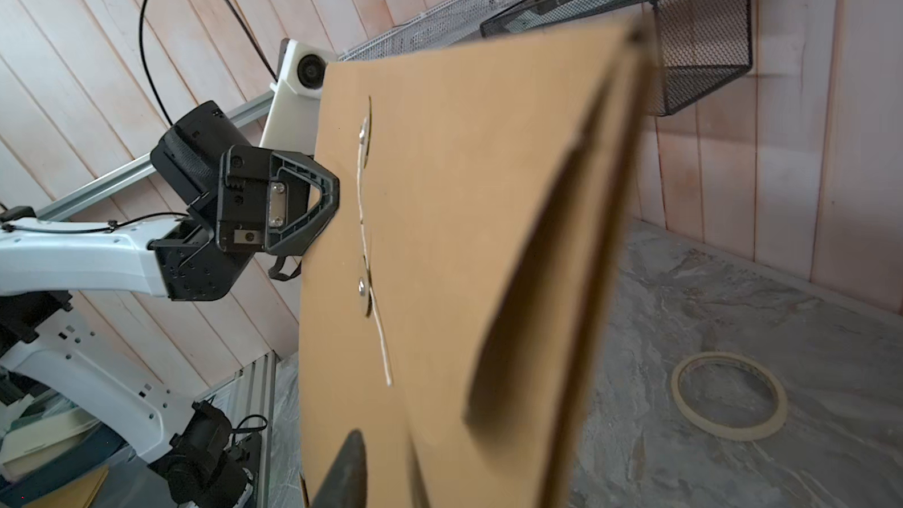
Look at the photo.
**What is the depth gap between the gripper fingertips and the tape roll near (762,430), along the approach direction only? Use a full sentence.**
The tape roll near (762,430) lies ahead of the gripper tips, along the gripper axis, by 18.1 cm.

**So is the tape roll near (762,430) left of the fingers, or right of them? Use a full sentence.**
To grasp the tape roll near (762,430), the jaws have to slide right.

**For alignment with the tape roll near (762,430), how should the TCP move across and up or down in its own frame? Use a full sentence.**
The alignment correction needed for the tape roll near (762,430) in the end effector's frame is 31.7 cm right and 22.4 cm down.

